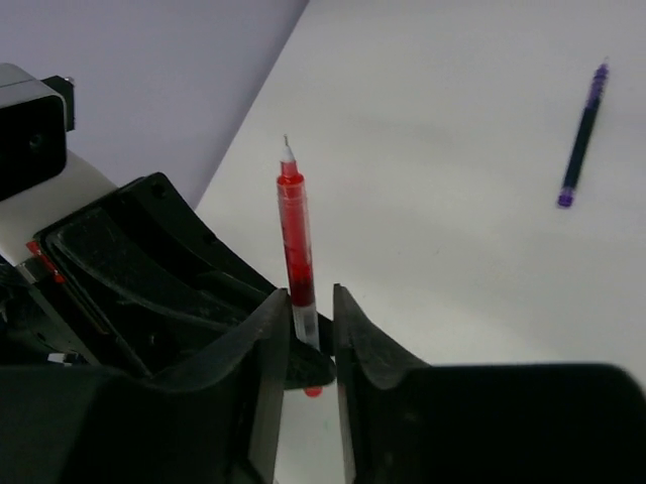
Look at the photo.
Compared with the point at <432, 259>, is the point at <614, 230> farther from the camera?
No.

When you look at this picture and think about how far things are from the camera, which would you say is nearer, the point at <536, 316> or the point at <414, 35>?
point at <536, 316>

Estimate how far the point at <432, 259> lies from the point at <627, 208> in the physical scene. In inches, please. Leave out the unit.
5

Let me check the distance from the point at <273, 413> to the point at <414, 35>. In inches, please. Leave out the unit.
18

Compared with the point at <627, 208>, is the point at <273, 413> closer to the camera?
Yes.

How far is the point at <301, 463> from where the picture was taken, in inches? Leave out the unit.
14

